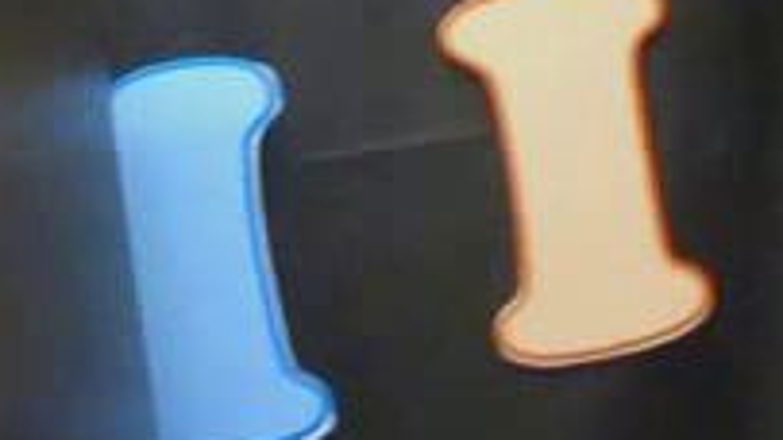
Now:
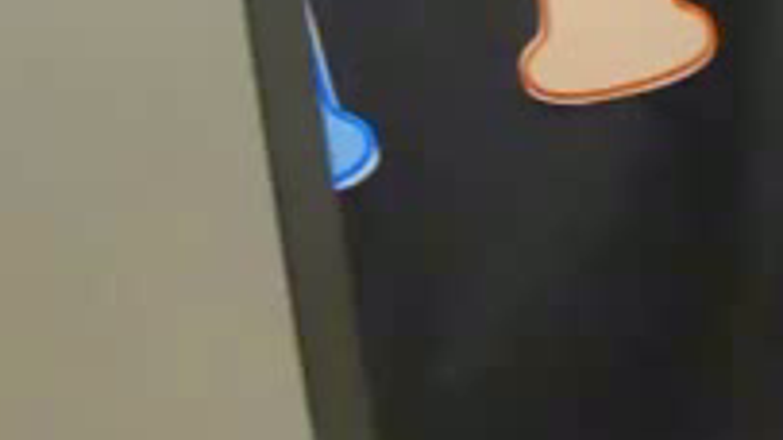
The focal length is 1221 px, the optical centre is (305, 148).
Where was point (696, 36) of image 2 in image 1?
[690, 295]
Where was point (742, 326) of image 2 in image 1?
out of view
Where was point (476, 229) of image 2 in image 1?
out of view
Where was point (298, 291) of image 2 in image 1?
out of view
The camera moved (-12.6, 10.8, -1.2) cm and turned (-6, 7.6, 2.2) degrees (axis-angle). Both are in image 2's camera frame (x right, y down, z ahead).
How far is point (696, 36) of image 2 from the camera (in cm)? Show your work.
Same point in image 1: (690, 295)
Lens distortion: too large to triangulate
Depth by eye ≈ 85.3 cm
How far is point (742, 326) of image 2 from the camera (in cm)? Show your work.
Same point in image 1: out of view, so can't triangulate
Depth by eye ≈ 89.7 cm
